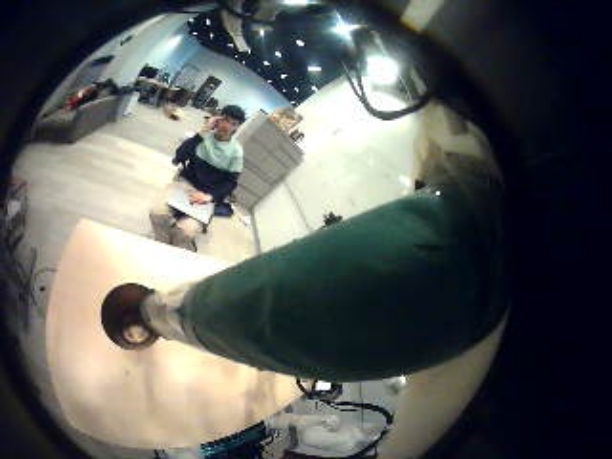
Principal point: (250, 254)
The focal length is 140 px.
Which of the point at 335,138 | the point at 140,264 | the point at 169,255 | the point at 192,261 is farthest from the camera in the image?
the point at 335,138

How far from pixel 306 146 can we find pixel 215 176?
1827mm

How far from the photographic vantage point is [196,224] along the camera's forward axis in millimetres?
883

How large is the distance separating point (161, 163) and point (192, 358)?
246.9 cm

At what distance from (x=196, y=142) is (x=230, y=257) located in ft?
4.114

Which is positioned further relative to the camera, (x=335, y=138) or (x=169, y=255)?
(x=335, y=138)

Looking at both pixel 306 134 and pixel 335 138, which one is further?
pixel 306 134

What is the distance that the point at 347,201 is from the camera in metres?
1.222

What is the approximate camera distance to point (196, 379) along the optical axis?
0.349 m

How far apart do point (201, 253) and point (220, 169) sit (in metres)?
0.860

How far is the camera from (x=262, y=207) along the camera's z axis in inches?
90.99

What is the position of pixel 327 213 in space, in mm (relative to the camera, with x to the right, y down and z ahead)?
(796, -438, 1376)

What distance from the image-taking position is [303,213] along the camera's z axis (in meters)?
1.637

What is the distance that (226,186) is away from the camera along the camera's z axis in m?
1.083

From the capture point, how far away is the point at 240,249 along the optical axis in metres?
1.923

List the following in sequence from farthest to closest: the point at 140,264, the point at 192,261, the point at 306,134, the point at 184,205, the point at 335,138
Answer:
1. the point at 306,134
2. the point at 335,138
3. the point at 184,205
4. the point at 192,261
5. the point at 140,264

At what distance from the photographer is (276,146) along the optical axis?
5.430ft

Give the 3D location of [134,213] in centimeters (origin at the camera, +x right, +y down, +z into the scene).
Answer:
(-117.1, -41.1, 113.2)

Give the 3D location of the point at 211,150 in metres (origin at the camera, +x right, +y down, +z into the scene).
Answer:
(-0.301, -0.760, 0.870)

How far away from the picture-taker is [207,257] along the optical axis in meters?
0.640

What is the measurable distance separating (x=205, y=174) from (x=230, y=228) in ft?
3.490

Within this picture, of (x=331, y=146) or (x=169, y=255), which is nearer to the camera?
(x=169, y=255)

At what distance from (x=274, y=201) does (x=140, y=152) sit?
2.233m
